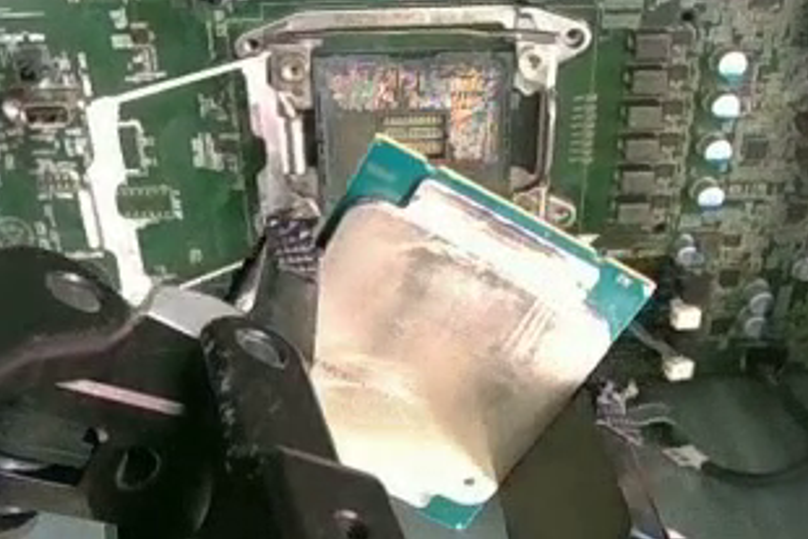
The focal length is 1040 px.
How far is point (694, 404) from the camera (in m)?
0.353
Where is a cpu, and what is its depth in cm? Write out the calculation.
Position in the image: (454, 360)
Endpoints: (317, 274), (559, 408)
Span in the image = √((559 − 317)² + (408 − 274)²) = 277 px
Actual span ≈ 4.0 cm
Distance from the camera = focal length × actual span / span in the image = 1040 × 4.0 / 277 = 15.0 cm
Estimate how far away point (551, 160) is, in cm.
32.0
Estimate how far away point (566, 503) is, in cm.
14.0
